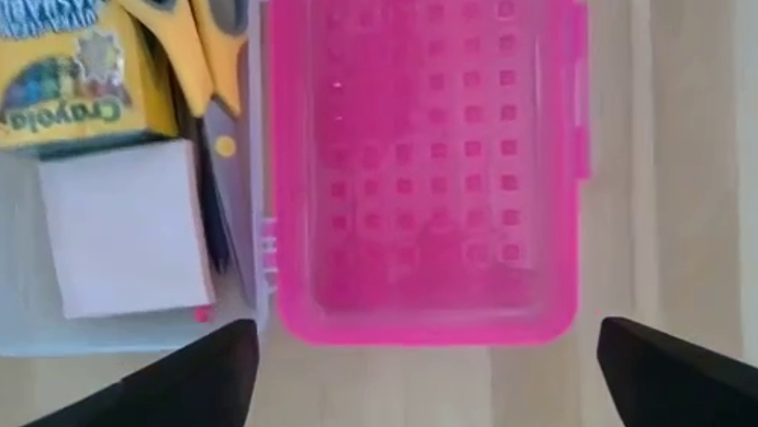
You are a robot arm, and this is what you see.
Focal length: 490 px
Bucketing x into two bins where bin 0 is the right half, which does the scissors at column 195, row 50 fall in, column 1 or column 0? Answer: column 1
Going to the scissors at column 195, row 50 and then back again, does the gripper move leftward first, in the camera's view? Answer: yes
